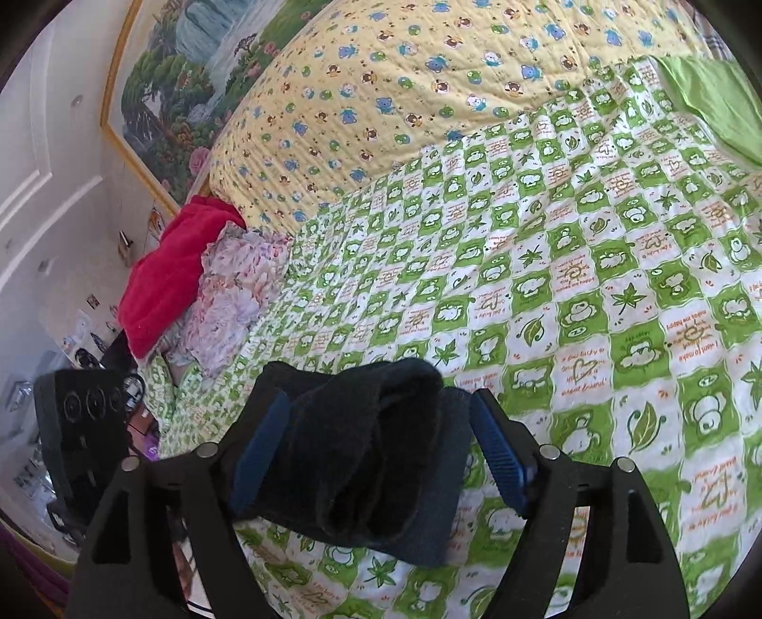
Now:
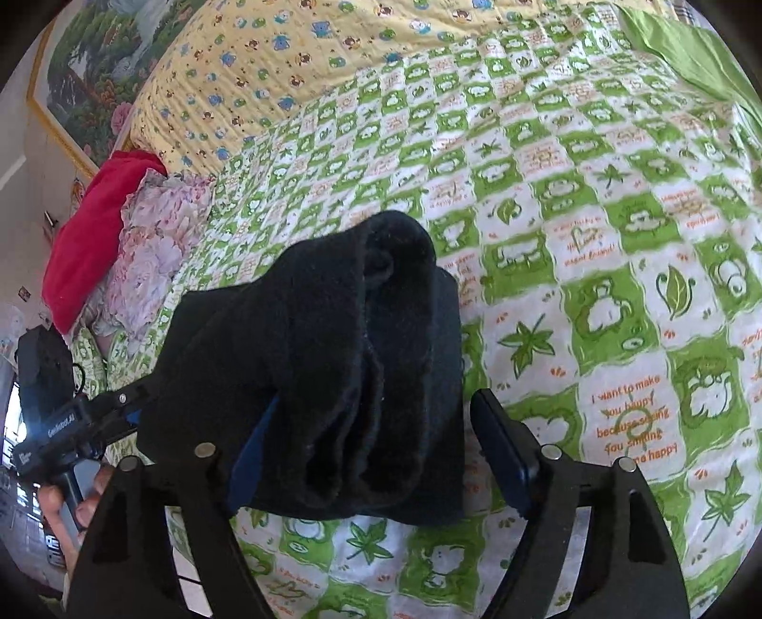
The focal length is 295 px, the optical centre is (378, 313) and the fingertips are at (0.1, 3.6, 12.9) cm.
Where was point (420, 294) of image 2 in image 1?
[427, 417]
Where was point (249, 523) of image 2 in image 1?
[298, 546]
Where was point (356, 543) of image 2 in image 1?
[374, 571]
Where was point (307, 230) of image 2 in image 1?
[374, 319]
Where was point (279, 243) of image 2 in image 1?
[349, 324]
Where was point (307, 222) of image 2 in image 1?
[375, 309]
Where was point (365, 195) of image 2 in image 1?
[424, 292]
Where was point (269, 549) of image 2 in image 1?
[309, 567]
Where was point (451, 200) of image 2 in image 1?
[492, 313]
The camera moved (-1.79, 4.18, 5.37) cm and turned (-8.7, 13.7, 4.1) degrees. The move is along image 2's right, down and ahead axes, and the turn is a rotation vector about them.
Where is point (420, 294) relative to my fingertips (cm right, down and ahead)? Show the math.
Same point in image 1: (427, 417)
Lens distortion: too large to triangulate
Estimated depth ≈ 11.3 cm
Right of the camera = (x − centre x) × depth / focal length = (420 − 378) × 11.3 / 295 = 1.6 cm
Down from the camera = (y − centre y) × depth / focal length = (294 − 313) × 11.3 / 295 = -0.7 cm
From the fingertips = (right, down, depth) − fingertips = (1.6, -0.7, 11.3) − (0.1, 3.6, 12.9) = (1.5, -4.3, -1.6) cm
Is that point where the fingertips would close? no
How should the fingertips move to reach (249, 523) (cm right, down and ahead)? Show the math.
Same point in image 1: (298, 546)
Lens distortion: too large to triangulate
Estimated depth ≈ 14.4 cm
Right of the camera ≈ -8.5 cm
Down from the camera ≈ 13.9 cm
From the fingertips = (right, down, depth) − fingertips = (-8.5, 13.9, 14.4) − (0.1, 3.6, 12.9) = (-8.6, 10.3, 1.5) cm
Is that point where the fingertips would close? no
